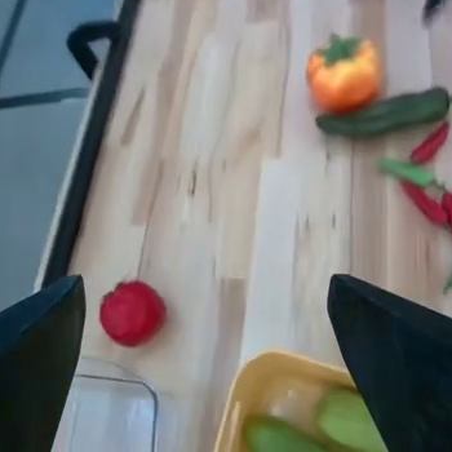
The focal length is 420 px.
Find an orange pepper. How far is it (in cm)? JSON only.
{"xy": [344, 70], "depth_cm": 43.0}
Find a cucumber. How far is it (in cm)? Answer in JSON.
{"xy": [390, 111], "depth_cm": 43.1}
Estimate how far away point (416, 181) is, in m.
0.41
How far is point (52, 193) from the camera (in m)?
1.76
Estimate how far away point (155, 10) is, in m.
0.66
